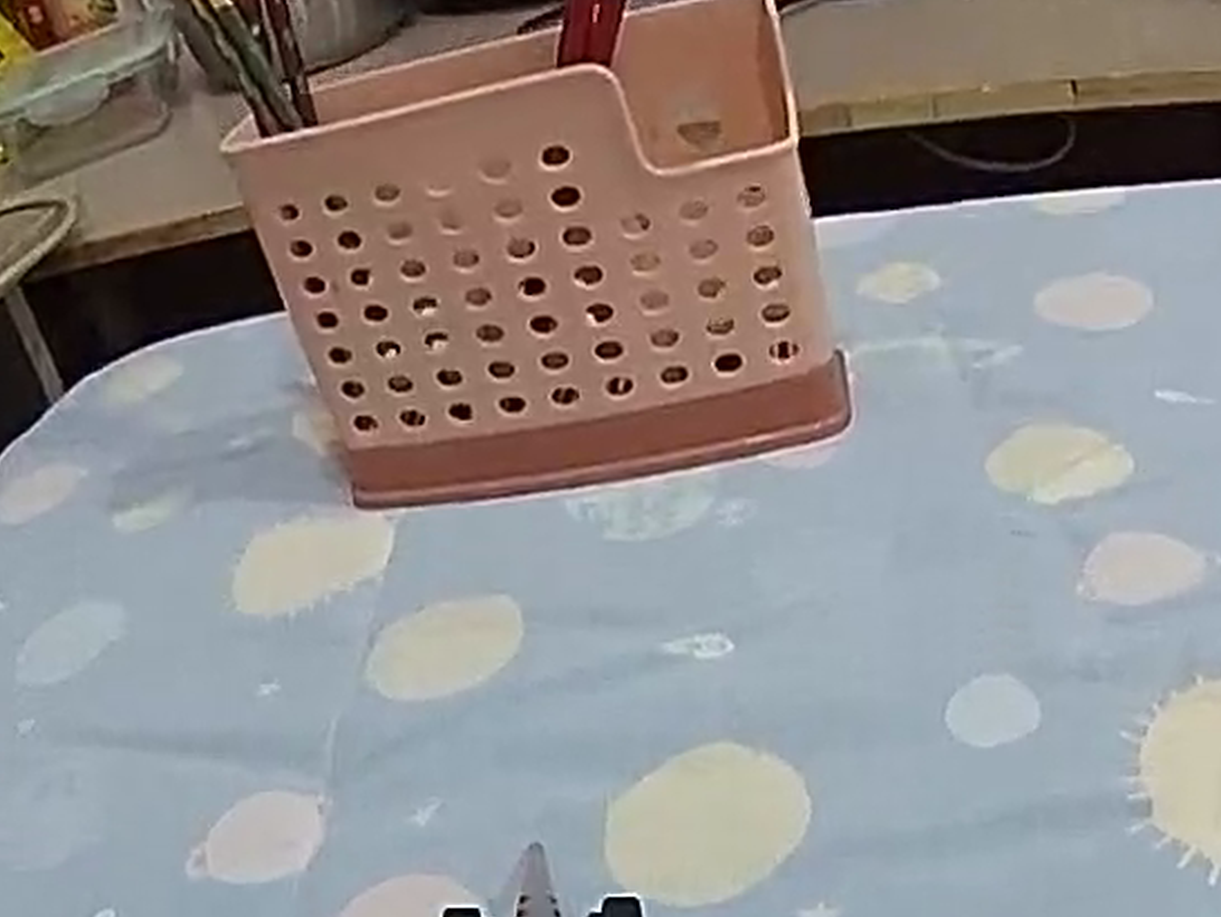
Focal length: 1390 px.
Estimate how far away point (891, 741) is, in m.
0.349
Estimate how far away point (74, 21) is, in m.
1.085
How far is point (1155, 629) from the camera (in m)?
0.353
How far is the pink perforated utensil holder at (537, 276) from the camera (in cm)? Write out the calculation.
True size ≈ 18.1 cm
Edge pixels: (291, 317), (807, 207)
Size in pixels = √((807 − 291)² + (317 − 207)²) = 528 px
Distance = focal length × true size ÷ size in pixels = 1390 × 18.1 ÷ 528 = 47.6 cm
